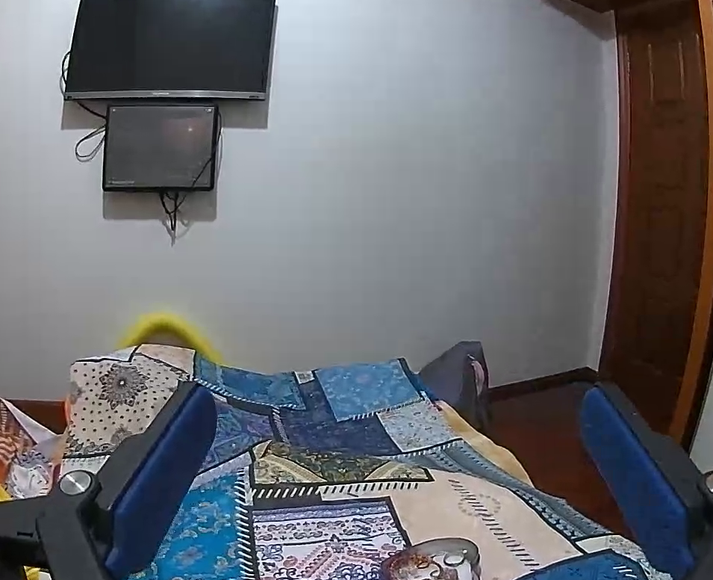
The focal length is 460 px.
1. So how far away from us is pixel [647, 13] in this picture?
That's 161.7 centimetres.
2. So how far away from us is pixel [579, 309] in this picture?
That's 217.2 centimetres.
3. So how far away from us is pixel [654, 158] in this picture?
That's 175.9 centimetres.
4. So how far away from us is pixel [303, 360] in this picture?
That's 173.5 centimetres.
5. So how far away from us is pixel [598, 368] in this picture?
That's 219.7 centimetres.
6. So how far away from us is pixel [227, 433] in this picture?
That's 74.2 centimetres.
